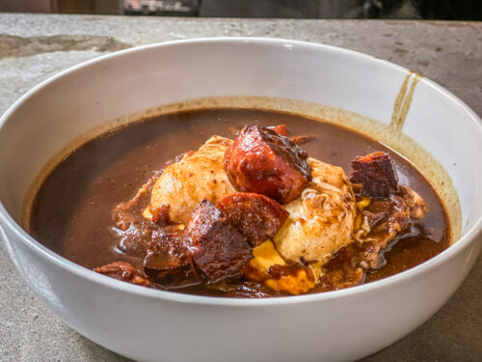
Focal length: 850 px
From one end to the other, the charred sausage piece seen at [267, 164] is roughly 3.1cm.
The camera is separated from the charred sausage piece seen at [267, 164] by 30.5cm.
